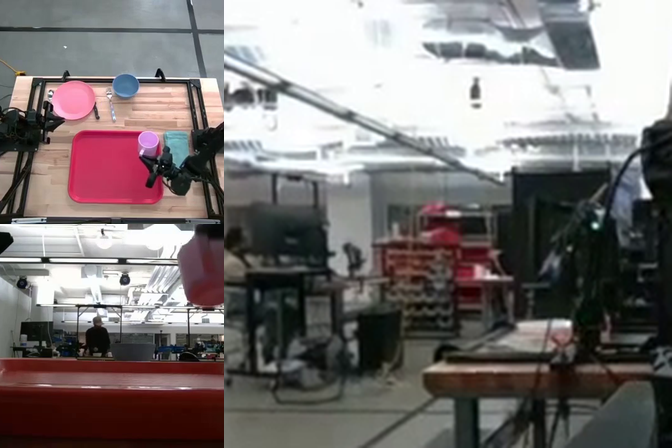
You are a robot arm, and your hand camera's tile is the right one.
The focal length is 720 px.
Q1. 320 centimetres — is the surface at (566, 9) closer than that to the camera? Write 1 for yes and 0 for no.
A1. 0

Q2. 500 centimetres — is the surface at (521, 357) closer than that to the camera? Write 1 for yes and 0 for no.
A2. 1

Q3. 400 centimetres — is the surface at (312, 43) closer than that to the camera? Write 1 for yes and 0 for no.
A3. 0

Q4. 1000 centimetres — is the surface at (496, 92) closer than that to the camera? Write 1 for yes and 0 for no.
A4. 1

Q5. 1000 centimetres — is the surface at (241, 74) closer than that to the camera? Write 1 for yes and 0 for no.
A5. 1

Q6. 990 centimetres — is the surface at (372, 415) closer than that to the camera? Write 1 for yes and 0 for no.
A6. 1

